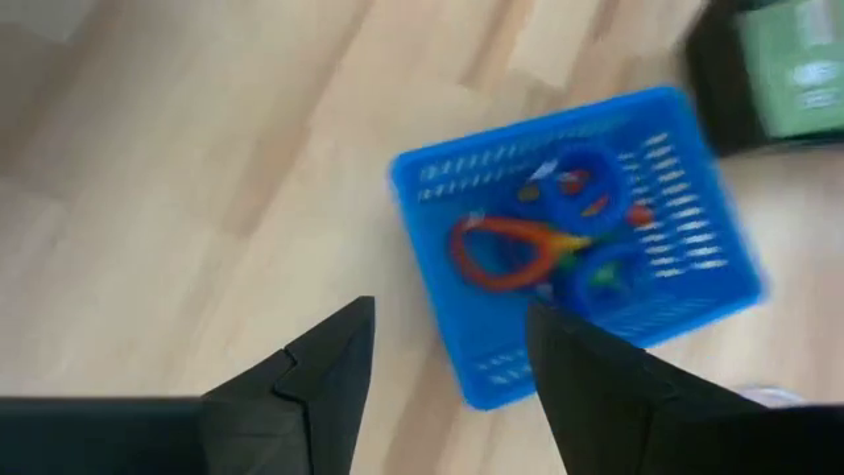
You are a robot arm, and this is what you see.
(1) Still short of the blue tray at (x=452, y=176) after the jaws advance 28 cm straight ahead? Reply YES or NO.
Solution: NO
